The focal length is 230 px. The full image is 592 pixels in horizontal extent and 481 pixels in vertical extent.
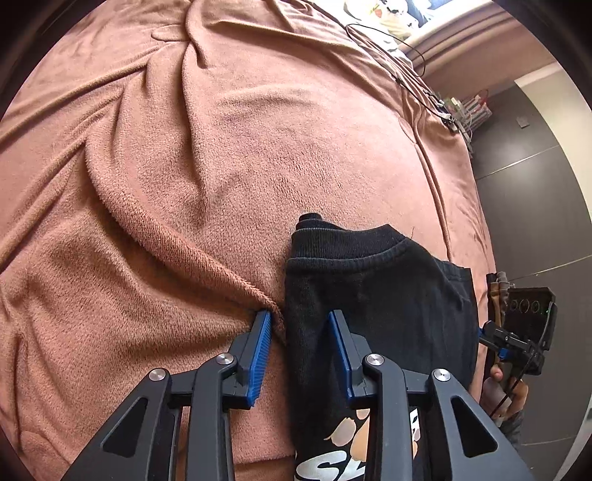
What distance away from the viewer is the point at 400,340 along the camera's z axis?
15.2cm

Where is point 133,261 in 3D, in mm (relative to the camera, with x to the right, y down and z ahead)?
(-78, 2, 89)

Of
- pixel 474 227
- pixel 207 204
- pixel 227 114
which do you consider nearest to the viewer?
pixel 207 204

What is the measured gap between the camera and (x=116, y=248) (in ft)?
0.275

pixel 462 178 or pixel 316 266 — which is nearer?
pixel 316 266

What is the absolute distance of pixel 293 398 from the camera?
0.362 feet

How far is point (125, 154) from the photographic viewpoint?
94 millimetres

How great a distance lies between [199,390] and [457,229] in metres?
0.441

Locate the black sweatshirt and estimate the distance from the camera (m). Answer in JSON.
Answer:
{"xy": [374, 296], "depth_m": 0.141}

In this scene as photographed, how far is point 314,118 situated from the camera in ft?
0.627

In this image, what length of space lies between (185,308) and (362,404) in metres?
0.088

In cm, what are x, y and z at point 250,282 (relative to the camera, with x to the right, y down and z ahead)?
(-2.5, 1.3, 12.1)

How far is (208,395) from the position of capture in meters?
0.062

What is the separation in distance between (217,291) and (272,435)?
8.8cm

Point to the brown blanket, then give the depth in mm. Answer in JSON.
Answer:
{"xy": [184, 184], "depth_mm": 112}

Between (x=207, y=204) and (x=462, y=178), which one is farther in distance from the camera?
(x=462, y=178)

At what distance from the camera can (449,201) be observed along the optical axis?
0.355 m

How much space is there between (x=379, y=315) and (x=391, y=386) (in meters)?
0.081

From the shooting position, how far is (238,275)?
0.118m
